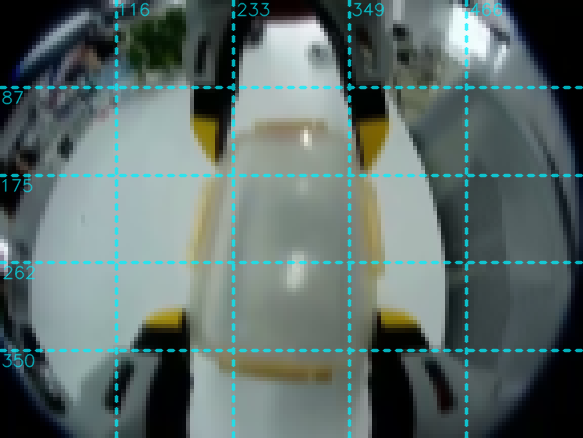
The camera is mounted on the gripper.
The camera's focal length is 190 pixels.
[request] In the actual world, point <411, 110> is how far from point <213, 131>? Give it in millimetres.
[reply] 2163
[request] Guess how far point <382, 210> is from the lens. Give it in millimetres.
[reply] 191
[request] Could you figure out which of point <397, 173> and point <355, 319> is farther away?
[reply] point <397, 173>
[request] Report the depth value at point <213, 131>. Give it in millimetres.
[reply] 117
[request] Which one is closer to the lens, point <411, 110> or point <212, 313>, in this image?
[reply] point <212, 313>
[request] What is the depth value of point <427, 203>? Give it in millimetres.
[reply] 191
